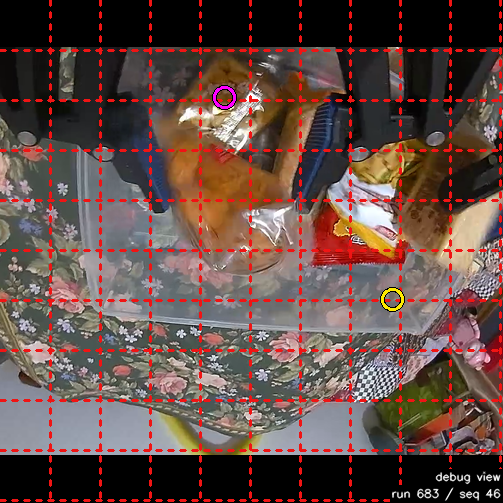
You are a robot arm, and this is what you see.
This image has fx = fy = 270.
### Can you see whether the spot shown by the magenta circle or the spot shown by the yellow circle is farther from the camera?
The spot shown by the yellow circle

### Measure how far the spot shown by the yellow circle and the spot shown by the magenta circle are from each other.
20.4 cm

